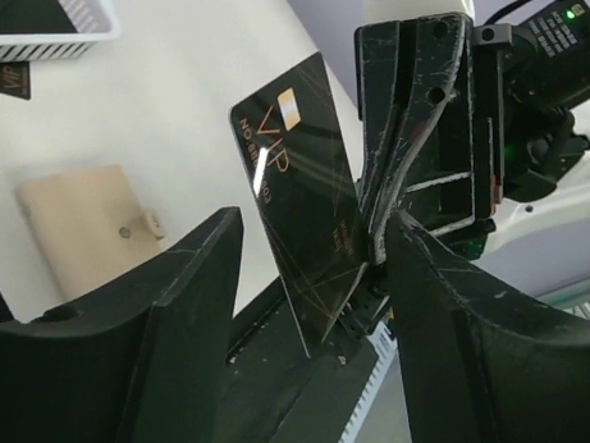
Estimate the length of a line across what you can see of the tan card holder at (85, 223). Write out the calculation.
Physical size: about 7.5 cm
Edges: (37, 246), (137, 196)
Size in pixels = sqrt((137 - 37)^2 + (246 - 196)^2) = 112 px
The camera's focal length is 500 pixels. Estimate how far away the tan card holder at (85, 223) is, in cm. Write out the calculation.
Depth = focal length * physical size / size in pixels = 500 * 7.5 / 112 = 33.5 cm
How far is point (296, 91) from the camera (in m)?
0.15
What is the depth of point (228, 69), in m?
0.57
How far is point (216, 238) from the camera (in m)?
0.11
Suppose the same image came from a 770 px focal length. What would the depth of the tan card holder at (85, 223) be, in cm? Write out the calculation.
Depth = focal length * physical size / size in pixels = 770 * 7.5 / 112 = 51.6 cm
